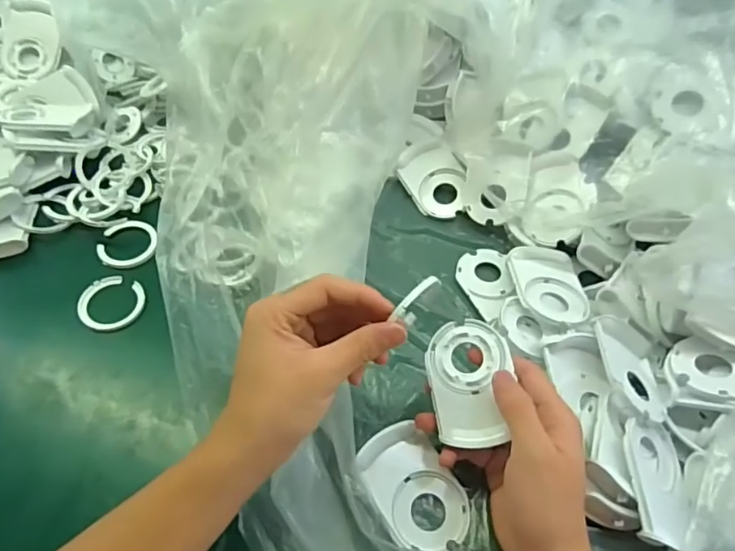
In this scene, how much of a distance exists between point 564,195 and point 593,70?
13.2 cm

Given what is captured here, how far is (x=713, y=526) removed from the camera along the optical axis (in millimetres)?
333

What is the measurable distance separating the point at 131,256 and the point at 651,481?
1.445ft

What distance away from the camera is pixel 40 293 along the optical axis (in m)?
0.459

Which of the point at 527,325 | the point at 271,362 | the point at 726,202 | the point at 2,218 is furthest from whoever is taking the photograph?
the point at 2,218

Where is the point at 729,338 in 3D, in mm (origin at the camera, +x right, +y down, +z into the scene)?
(256, 44, 386)

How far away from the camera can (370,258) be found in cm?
47.6

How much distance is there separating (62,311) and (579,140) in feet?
1.548

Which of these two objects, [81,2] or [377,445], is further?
[81,2]

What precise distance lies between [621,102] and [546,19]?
12.5 centimetres

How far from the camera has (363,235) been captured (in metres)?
0.453

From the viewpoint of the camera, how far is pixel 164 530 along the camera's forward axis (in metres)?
0.292

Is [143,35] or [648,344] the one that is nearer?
[648,344]

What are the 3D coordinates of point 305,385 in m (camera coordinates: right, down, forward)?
(-0.035, 0.062, 0.306)

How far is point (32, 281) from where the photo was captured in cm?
47.0

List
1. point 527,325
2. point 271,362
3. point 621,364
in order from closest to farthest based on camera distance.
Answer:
point 271,362, point 621,364, point 527,325

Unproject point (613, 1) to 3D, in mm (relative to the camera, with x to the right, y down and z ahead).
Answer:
(242, -270, 537)

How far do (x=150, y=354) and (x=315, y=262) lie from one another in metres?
0.148

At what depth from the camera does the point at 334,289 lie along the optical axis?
0.319 m

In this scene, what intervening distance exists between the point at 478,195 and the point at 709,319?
0.213 meters

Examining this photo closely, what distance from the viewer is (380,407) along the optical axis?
40.8 centimetres

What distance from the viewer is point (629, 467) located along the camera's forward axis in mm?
349
